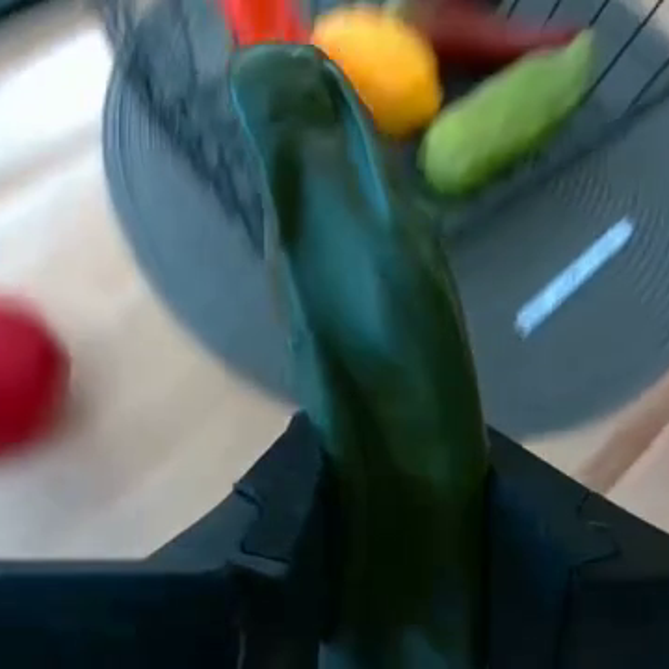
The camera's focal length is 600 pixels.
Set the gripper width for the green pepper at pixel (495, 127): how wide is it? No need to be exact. 4 centimetres
